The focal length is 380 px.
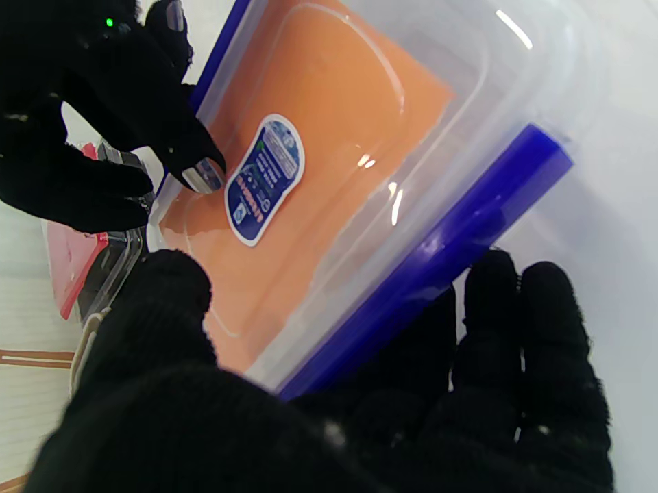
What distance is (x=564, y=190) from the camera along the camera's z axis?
145 mm

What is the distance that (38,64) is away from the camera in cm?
13.3

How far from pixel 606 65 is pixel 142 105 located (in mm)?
176

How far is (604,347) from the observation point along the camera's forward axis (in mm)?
134

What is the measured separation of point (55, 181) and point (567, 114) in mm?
220

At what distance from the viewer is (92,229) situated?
0.20 metres

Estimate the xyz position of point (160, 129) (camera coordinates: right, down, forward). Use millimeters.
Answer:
(-61, -43, 142)

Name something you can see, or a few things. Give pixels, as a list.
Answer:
- blue clip [439, 254]
- lid [330, 157]

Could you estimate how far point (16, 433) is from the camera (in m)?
0.47

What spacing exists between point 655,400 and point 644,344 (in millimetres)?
20

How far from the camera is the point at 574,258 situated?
142 millimetres

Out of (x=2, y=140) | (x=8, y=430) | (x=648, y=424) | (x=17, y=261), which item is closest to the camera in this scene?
(x=648, y=424)

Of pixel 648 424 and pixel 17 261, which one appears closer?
pixel 648 424

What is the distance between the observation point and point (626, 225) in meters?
0.13

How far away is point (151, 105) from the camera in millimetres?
138

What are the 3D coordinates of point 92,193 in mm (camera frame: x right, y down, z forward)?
(-114, -26, 189)

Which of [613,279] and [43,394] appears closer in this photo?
[613,279]

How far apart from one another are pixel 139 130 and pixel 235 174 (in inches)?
1.64
